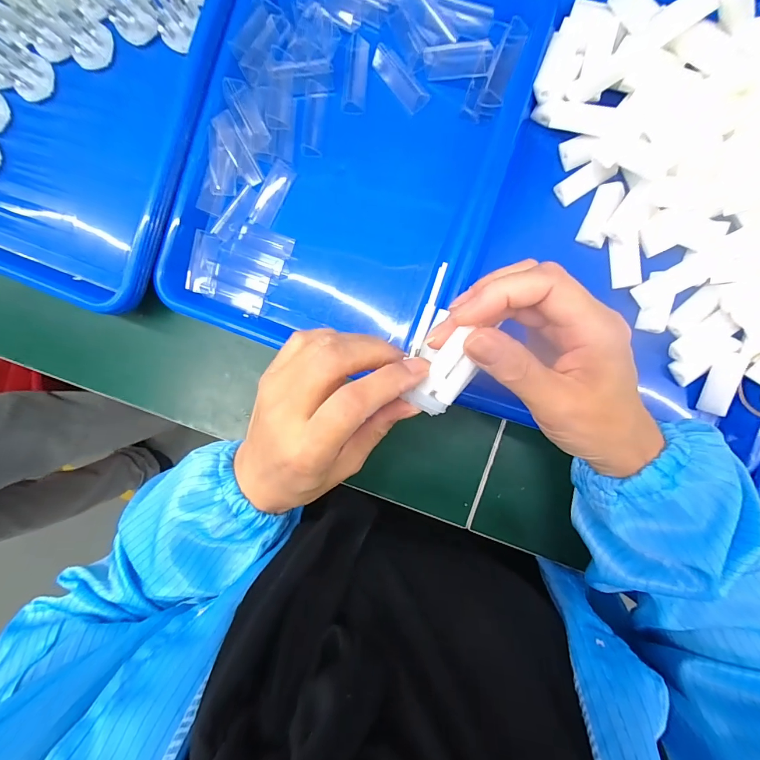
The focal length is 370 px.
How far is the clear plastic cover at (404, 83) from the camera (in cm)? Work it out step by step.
Opposite edges: (376, 49), (423, 107)
Physical size ≈ 6.2 cm
Size in pixels = √((423 − 376)² + (107 − 49)²) = 75 px
Depth = focal length × physical size ÷ size in pixels = 370 × 6.2 ÷ 75 = 30.6 cm
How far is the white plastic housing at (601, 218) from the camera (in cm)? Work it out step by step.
Opposite edges: (615, 181), (587, 246)
Physical size ≈ 5.5 cm
Size in pixels = √((615 − 587)² + (246 − 181)²) = 71 px
Depth = focal length × physical size ÷ size in pixels = 370 × 5.5 ÷ 71 = 28.7 cm
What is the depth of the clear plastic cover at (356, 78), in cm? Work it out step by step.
Opposite edges: (359, 34), (350, 112)
Physical size ≈ 6.7 cm
Size in pixels = √((359 − 350)² + (112 − 34)²) = 79 px
Depth = focal length × physical size ÷ size in pixels = 370 × 6.7 ÷ 79 = 31.4 cm
